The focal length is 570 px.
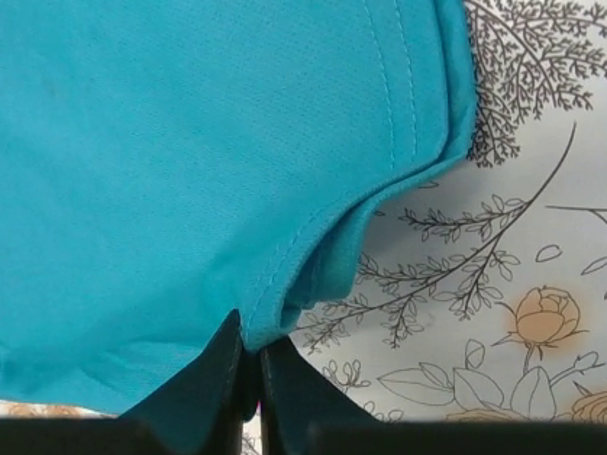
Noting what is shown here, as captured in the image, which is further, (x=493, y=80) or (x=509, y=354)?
(x=509, y=354)

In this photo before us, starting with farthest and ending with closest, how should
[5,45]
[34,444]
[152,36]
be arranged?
1. [5,45]
2. [152,36]
3. [34,444]

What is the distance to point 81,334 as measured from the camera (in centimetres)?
26.0

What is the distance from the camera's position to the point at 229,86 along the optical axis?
0.184 meters

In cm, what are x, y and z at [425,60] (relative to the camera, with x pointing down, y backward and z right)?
(-4.4, -15.5, 3.2)

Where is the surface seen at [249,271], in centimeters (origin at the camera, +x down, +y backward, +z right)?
(1.6, -20.3, -1.9)

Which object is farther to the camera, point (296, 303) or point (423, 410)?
point (423, 410)

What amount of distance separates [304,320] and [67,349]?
0.137 metres

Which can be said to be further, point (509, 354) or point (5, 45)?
point (5, 45)

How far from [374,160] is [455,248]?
0.115 ft

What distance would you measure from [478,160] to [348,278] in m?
0.048

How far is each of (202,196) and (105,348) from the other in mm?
102

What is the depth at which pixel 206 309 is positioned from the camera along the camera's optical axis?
22.0cm

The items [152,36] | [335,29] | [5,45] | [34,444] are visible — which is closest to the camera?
[34,444]

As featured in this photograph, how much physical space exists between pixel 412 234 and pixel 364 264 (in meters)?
0.020

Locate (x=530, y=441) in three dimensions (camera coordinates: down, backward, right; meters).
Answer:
(0.012, -0.034, 0.013)

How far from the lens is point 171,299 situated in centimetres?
22.8

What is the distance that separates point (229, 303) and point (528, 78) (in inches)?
4.84

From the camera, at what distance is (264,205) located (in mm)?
195

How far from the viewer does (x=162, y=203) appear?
0.700ft

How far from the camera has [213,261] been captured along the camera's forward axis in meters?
0.212

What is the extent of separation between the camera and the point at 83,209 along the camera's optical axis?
23.2 centimetres

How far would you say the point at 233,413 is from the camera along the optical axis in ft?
0.262
